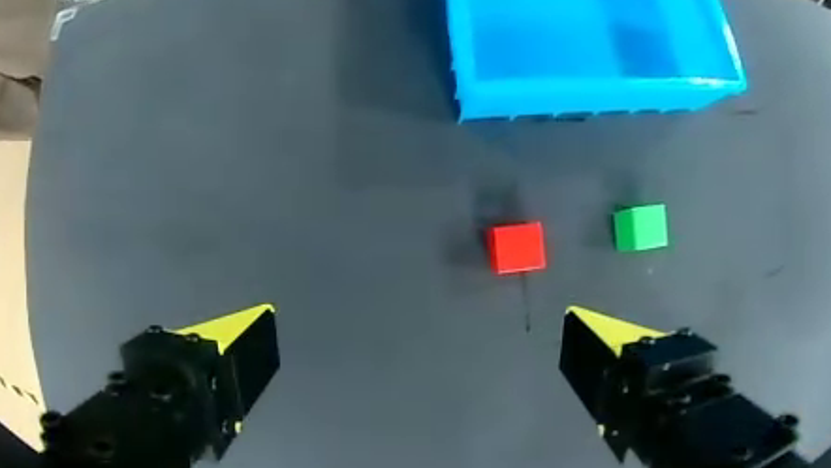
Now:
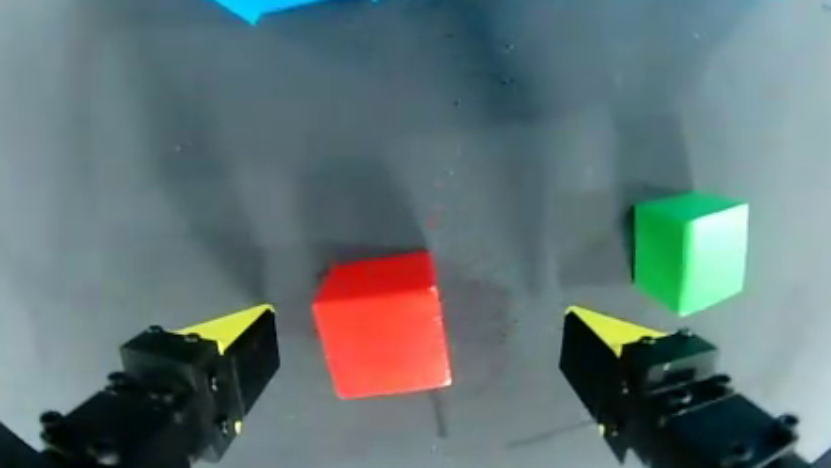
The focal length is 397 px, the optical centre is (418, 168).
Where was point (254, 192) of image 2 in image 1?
[457, 191]
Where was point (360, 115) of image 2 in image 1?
[505, 164]
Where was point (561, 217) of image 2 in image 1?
[582, 211]
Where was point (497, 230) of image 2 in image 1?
[556, 214]
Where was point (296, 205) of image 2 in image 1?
[476, 198]
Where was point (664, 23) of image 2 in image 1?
[628, 131]
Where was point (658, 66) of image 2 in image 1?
[624, 150]
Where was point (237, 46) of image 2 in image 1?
[452, 128]
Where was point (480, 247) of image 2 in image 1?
[550, 221]
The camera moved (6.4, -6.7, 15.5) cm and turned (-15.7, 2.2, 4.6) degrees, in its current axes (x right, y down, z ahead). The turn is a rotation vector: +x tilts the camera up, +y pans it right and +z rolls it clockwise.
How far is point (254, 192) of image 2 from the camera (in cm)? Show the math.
Match in image 1: (457, 191)
Lens distortion: too large to triangulate
Depth ≈ 11.2 cm
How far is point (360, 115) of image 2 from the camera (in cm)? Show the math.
Match in image 1: (505, 164)
Lens distortion: small
With the camera's turn undone = (505, 164) rotated by (15.7, -2.2, -4.6) degrees = (487, 46)
Disparity in x = 487 - 360 = 127 px
Pixels from centre = 487 - 418 = 69 px
Depth = (focal length × move right - pixels from centre × move ahead) / disparity = (397 × 6.4 - 69 × 15.5) / 127 = (2540.8 - 1069.5) / 127 = 1471.3 / 127 = 11.6 cm
